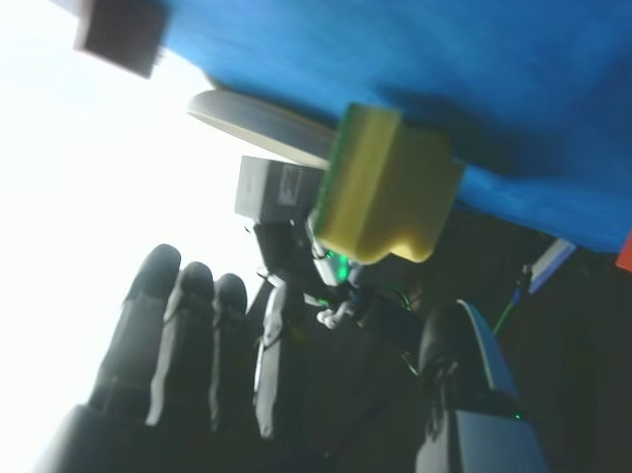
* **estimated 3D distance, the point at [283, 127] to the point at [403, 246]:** 133 mm
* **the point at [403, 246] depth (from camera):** 199 mm
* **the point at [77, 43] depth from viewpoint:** 155 mm
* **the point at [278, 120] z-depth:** 271 mm
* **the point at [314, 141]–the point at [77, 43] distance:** 154 mm
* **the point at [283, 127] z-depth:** 270 mm
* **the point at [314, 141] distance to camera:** 271 mm
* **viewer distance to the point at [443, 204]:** 221 mm
